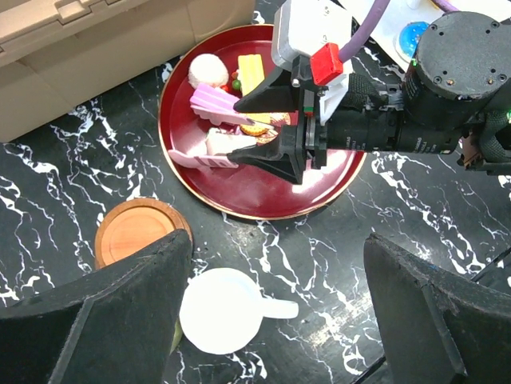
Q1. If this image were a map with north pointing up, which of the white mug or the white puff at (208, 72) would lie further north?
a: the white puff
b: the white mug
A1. a

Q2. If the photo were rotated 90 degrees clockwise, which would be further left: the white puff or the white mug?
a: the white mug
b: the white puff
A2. a

